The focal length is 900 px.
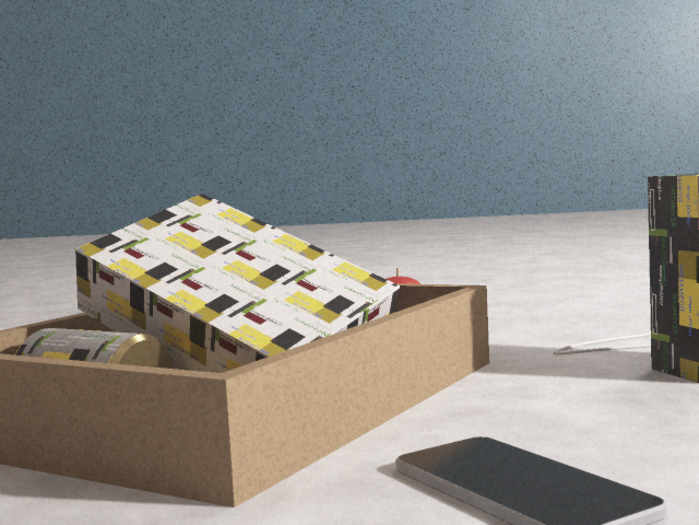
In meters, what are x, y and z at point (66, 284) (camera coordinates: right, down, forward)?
(-0.556, 0.044, 1.745)

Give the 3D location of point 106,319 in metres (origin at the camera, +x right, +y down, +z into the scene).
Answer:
(-0.201, 0.048, 0.737)

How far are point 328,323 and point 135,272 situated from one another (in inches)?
6.30

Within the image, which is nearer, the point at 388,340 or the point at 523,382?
the point at 388,340

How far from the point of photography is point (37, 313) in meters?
1.364

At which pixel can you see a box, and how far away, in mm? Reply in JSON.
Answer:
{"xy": [223, 286], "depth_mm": 706}

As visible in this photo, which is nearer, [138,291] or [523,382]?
[138,291]

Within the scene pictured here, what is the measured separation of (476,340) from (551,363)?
76 mm

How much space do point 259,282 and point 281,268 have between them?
30 millimetres

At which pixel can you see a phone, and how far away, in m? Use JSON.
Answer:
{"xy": [528, 486], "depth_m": 0.504}

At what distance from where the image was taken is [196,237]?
2.512 ft

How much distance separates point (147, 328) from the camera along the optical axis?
708mm

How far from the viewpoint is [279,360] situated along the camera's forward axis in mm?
554

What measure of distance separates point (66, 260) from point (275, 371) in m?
1.907

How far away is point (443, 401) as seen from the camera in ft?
2.381

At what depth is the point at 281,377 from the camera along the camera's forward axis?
0.555 metres

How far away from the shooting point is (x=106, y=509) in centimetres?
52.2

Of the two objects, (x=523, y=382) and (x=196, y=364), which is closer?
(x=196, y=364)

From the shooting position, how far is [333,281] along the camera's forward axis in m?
0.733
